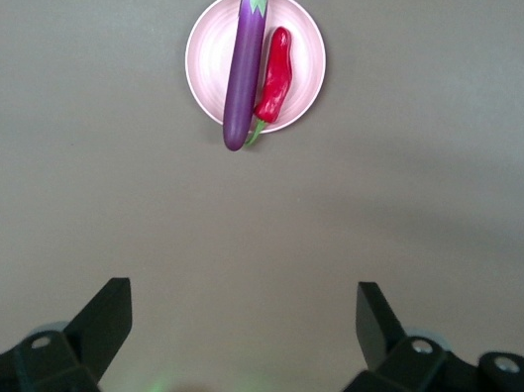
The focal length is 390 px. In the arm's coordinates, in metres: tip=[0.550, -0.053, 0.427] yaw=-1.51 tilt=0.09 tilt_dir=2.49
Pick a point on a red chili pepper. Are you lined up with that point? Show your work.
Red chili pepper: pixel (277, 82)
Going straight down, the gripper lands at: (278, 154)
Gap right in the image ≈ 0.003 m
Gap up in the image ≈ 0.107 m
Image right, in the arm's axes = (cos(yaw), sin(yaw)) = (cos(-1.51), sin(-1.51)) = (0.061, -0.998)
Image up, in the arm's axes = (-sin(yaw), cos(yaw)) = (0.998, 0.061)
Move = gap right * image right + gap up * image up = 0.003 * (0.061, -0.998) + 0.107 * (0.998, 0.061) = (0.107, 0.004) m
New position = tip + move = (0.550, -0.053) + (0.107, 0.004) = (0.657, -0.049) m
Length of the move = sqrt(0.107^2 + 0.004^2) = 0.107 m
Lined up (within 0.02 m)? 0.107 >= 0.02, so no
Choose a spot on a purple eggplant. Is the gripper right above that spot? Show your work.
Purple eggplant: pixel (253, 6)
Going straight down, the gripper lands at: (278, 154)
Gap right in the image ≈ -0.027 m
Gap up in the image ≈ 0.204 m
Image right, in the arm's axes = (cos(yaw), sin(yaw)) = (cos(-1.51), sin(-1.51)) = (0.061, -0.998)
Image up, in the arm's axes = (-sin(yaw), cos(yaw)) = (0.998, 0.061)
Move = gap right * image right + gap up * image up = -0.027 * (0.061, -0.998) + 0.204 * (0.998, 0.061) = (0.202, 0.039) m
New position = tip + move = (0.550, -0.053) + (0.202, 0.039) = (0.752, -0.014) m
Length of the move = sqrt(0.202^2 + 0.039^2) = 0.206 m
Lined up (within 0.02 m)? 0.206 >= 0.02, so no
